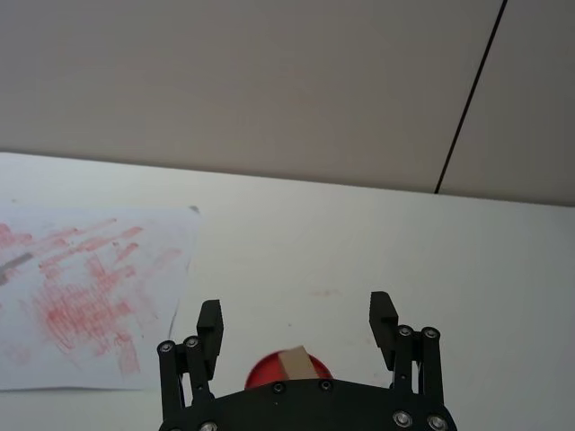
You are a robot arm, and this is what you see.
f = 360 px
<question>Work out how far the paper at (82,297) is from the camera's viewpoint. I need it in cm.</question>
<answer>The camera is 30.6 cm from the paper at (82,297).</answer>
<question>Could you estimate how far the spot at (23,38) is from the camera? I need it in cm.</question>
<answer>Roughly 38.6 cm.</answer>
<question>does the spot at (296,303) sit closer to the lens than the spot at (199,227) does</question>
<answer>yes</answer>
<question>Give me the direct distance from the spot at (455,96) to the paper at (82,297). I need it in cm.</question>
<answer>About 40.9 cm apart.</answer>
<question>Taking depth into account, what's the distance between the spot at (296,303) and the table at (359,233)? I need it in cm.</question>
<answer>roughly 11.3 cm</answer>
